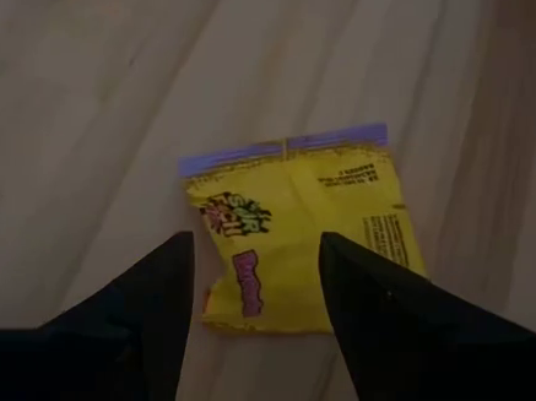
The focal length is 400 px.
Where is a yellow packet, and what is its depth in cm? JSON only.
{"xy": [302, 242], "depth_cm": 13.2}
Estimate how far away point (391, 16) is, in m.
0.17
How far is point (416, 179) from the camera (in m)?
0.15
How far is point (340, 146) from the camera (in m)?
0.15
